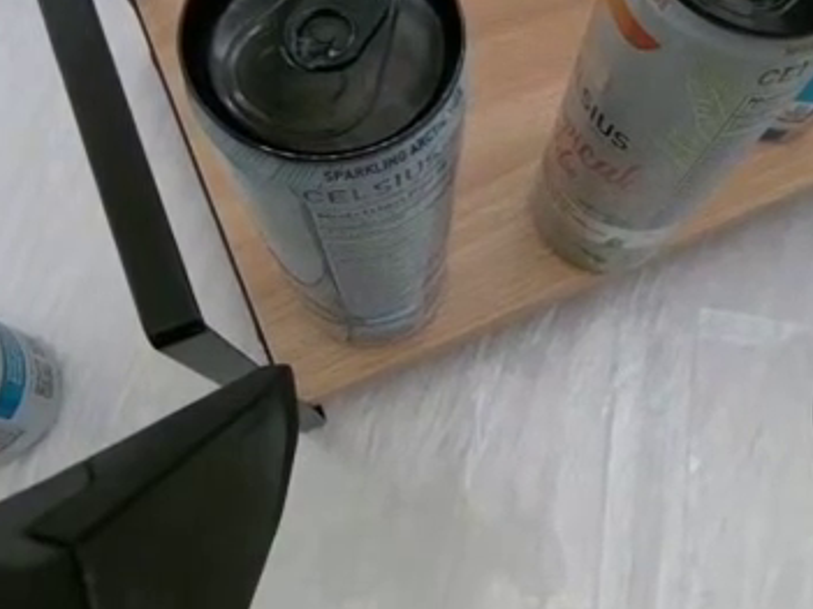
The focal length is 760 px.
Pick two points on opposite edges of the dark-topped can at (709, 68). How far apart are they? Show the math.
Real span ≈ 5.1 cm
Endpoints: (593, 12), (785, 104)
Apparent span = √((785 - 593)² + (104 - 12)²) = 213 px
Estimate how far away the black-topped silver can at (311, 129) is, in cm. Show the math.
Real span ≈ 4.9 cm
Endpoints: (204, 129), (462, 129)
Apparent span = 462 - 204 = 258 px
Distance from the camera = focal length · real span / apparent span = 760 · 4.9 / 258 = 14.4 cm
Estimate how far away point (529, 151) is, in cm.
30.6
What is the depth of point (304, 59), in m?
0.143
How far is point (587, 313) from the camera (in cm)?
33.7
